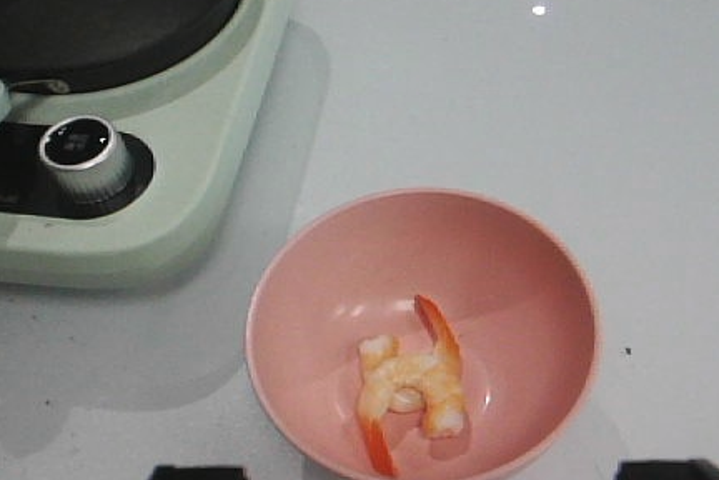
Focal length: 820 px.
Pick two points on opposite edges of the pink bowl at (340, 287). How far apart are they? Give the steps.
Real size ≈ 13.3 cm
Edge pixels: (247, 340), (598, 340)
Size in pixels = 598 − 247 = 351 px
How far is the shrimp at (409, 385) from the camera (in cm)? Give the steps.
Real size ≈ 4.1 cm
Edge pixels: (361, 389), (459, 381)
Size in pixels = √((459 − 361)² + (389 − 381)²) = 98 px
Distance from the camera = focal length × real size ÷ size in pixels = 820 × 4.1 ÷ 98 = 34.3 cm
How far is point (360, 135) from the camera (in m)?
0.449
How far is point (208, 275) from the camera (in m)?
0.399
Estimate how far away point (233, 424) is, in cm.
35.7
